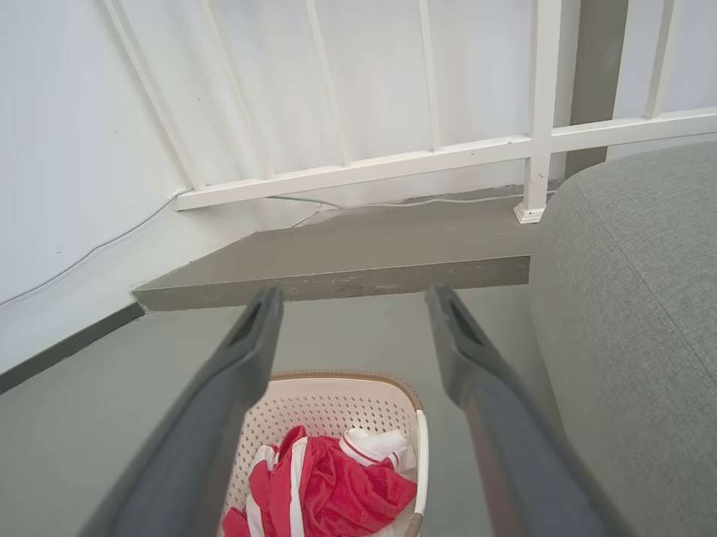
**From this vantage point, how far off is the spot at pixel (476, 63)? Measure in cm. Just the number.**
87.7

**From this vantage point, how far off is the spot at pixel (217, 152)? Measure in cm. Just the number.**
93.9

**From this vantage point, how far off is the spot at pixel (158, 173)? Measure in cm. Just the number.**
87.2

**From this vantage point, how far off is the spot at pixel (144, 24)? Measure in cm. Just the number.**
73.9

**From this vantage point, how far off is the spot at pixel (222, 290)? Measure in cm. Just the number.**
90.0

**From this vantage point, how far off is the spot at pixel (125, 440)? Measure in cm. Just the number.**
65.5

